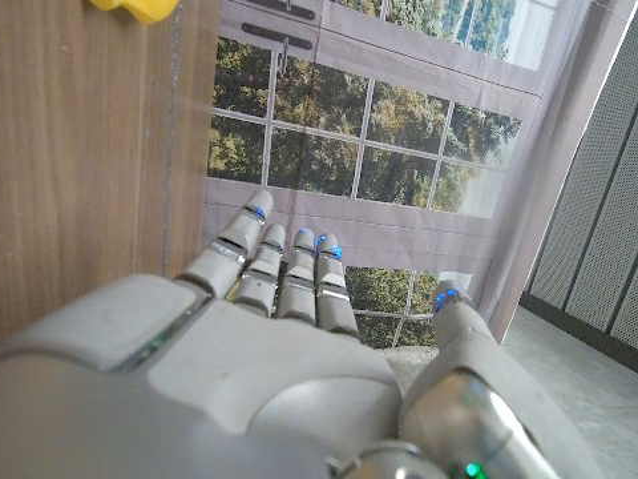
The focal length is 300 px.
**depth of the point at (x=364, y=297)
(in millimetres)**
738 millimetres.

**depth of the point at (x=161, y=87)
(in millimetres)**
302 millimetres.

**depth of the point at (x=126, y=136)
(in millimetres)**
243 millimetres.

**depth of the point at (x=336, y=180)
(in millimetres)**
653 millimetres.

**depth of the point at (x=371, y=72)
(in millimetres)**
609 millimetres.

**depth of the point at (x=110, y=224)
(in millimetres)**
232 millimetres.

